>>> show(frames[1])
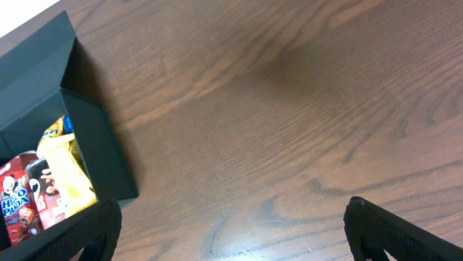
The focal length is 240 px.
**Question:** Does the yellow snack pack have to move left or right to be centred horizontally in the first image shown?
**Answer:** right

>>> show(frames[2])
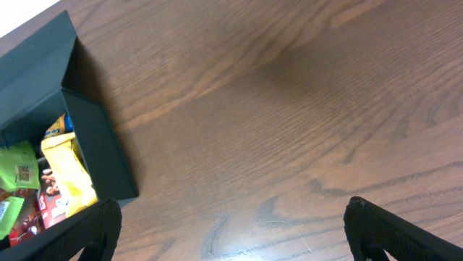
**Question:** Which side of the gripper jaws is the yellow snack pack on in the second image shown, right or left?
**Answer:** left

